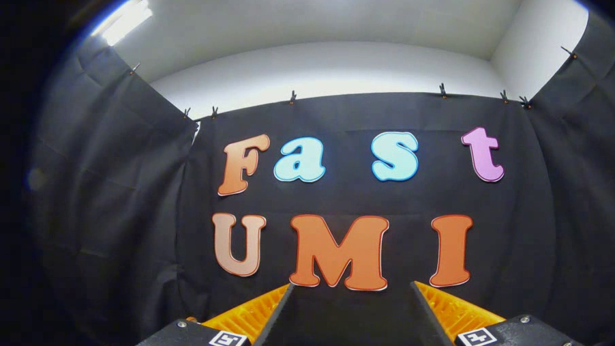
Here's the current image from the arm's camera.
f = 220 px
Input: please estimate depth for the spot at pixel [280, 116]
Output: Close to 119.4 cm.
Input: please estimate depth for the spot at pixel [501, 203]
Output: Close to 66.6 cm.
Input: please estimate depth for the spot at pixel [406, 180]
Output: Close to 83.0 cm.
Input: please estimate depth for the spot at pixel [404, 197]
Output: Close to 80.2 cm.
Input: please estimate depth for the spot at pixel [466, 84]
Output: Close to 124.7 cm.
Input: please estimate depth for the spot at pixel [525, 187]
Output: Close to 64.7 cm.
